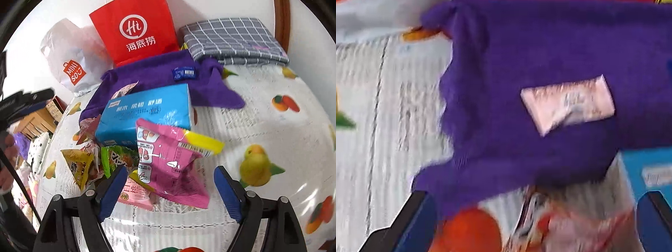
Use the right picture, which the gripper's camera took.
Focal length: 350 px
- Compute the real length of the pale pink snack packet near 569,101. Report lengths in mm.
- 78 millimetres.
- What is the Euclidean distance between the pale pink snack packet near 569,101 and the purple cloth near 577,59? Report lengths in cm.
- 8.2 centimetres.
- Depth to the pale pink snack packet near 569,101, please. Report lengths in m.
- 0.304 metres.
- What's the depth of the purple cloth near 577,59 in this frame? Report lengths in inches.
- 14.6 inches.
